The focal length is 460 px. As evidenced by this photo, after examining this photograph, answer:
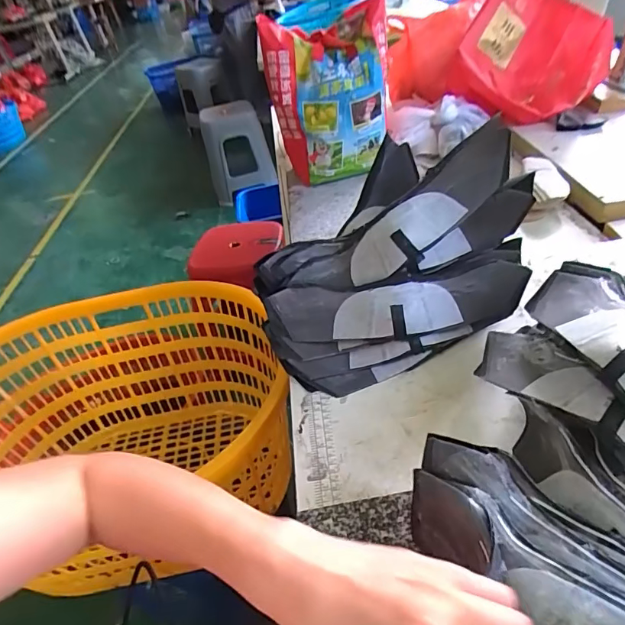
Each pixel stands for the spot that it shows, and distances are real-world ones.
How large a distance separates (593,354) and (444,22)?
964 millimetres

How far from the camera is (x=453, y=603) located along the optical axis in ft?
0.746

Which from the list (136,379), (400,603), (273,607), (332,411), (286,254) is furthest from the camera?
(136,379)

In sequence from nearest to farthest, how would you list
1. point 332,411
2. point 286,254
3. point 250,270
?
point 332,411
point 286,254
point 250,270

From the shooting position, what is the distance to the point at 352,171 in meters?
1.009

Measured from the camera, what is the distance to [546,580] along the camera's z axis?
28.7 centimetres

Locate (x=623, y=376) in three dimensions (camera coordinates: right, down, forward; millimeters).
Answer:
(234, 48, 332)

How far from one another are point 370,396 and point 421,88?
3.086 feet

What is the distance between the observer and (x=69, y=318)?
895mm

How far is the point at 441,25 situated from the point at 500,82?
184 millimetres

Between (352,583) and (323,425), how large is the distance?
0.271m

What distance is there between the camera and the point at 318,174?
1.020 meters

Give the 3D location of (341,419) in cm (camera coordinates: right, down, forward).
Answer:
(3.3, 12.1, 51.2)

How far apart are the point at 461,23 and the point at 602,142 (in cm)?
40.6

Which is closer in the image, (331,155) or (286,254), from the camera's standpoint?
(286,254)

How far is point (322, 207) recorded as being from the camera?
36.80 inches

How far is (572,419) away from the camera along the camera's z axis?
0.360 m

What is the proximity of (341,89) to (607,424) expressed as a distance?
0.776 m

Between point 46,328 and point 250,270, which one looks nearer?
point 46,328

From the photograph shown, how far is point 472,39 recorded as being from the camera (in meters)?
1.010

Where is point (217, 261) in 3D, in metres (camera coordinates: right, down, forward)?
(-0.309, -0.163, 1.544)

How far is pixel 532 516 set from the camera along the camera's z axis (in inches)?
12.53
